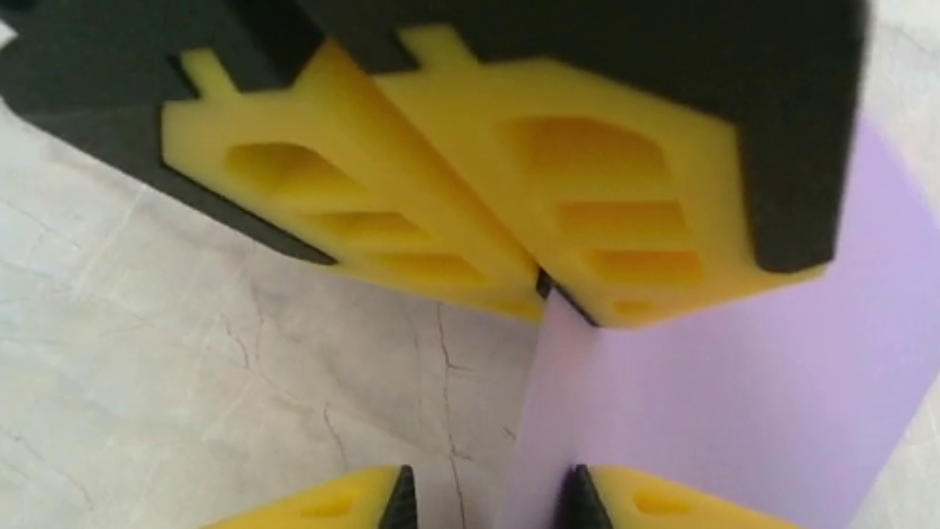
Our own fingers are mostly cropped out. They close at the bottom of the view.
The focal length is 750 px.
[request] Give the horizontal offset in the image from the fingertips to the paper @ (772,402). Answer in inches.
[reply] My estimate is 2.1 inches to the right.
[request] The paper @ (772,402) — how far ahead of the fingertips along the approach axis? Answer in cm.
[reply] 4.2 centimetres.
